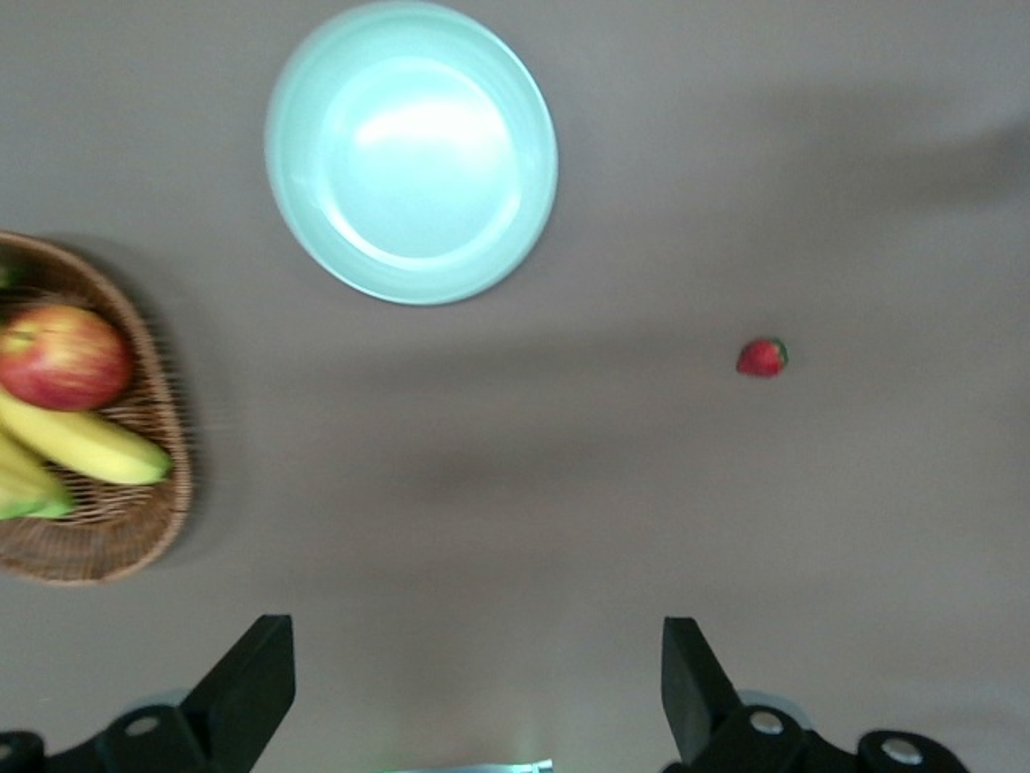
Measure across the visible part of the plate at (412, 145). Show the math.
True span ≈ 20.4 cm
Edges: (302, 43), (519, 261)
Span in the image = √((519 − 302)² + (261 − 43)²) = 308 px
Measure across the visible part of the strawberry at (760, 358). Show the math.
True span ≈ 3.6 cm
Edges: (739, 358), (787, 358)
Span in the image = 787 − 739 = 48 px
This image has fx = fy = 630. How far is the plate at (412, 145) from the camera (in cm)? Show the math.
Distance from the camera = focal length × true span ÷ span in the image = 630 × 20.4 ÷ 308 = 41.7 cm
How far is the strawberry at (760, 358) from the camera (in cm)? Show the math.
Distance from the camera = focal length × true span ÷ span in the image = 630 × 3.6 ÷ 48 = 47.2 cm
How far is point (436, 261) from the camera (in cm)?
46.8
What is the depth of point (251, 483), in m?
0.52
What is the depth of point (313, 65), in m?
0.42
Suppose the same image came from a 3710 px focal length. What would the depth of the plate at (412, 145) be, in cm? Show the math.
Distance from the camera = focal length × true span ÷ span in the image = 3710 × 20.4 ÷ 308 = 245.7 cm
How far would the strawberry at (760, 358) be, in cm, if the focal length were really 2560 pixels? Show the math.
Distance from the camera = focal length × true span ÷ span in the image = 2560 × 3.6 ÷ 48 = 192.0 cm
